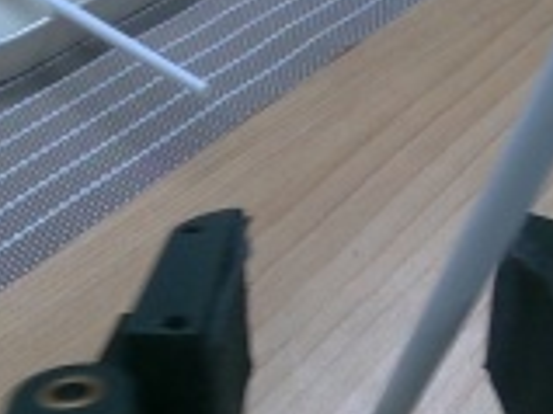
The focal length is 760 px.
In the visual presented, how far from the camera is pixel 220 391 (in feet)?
0.270

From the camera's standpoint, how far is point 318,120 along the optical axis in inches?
9.77

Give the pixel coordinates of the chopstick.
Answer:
[526,182]

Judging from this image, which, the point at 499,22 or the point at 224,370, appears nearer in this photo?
the point at 224,370

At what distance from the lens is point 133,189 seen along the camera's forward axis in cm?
22.9

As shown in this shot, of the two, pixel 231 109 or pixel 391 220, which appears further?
pixel 231 109

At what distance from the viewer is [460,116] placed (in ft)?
0.806

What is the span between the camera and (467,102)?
0.825 ft

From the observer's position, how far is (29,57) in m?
0.267

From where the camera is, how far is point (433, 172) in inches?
8.96

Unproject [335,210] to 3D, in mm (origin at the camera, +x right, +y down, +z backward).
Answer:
(17, 1, -219)

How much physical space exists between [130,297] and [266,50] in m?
0.116

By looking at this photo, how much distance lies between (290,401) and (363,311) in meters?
0.032

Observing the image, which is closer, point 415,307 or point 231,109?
point 415,307

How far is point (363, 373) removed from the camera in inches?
7.03

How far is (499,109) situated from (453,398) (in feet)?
0.367

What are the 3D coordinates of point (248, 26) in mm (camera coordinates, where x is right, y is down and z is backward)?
(-10, -66, -289)

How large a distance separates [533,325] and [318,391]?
0.096 meters
